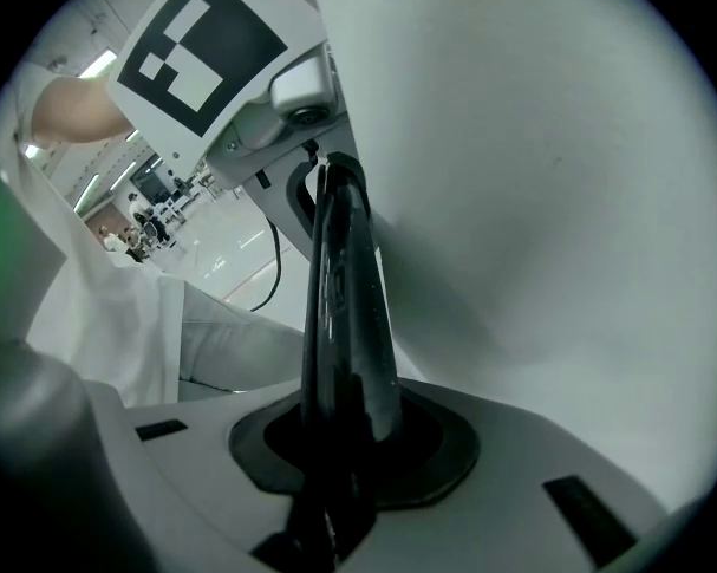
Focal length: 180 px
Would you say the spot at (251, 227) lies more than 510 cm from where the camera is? No
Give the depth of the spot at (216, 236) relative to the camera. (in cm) Approx. 231 cm
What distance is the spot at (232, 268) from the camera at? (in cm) Approx. 172 cm
